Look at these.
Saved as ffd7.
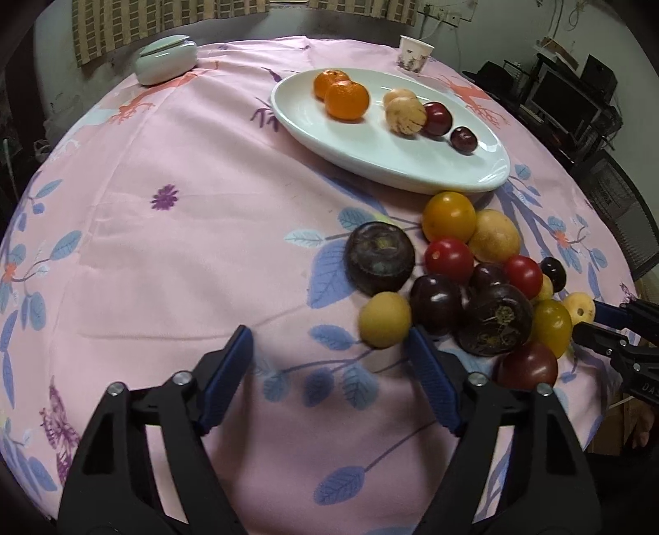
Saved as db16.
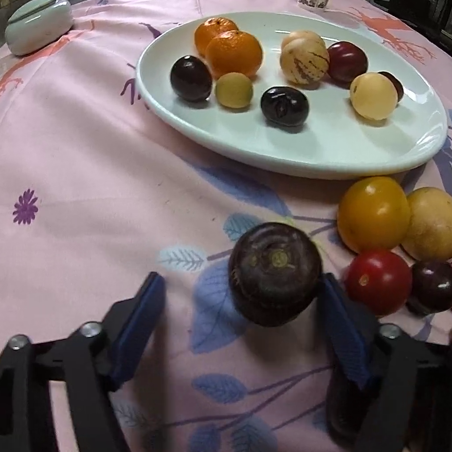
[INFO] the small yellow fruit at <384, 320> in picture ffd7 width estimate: 26 mm
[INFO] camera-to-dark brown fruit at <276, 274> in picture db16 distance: 104 mm
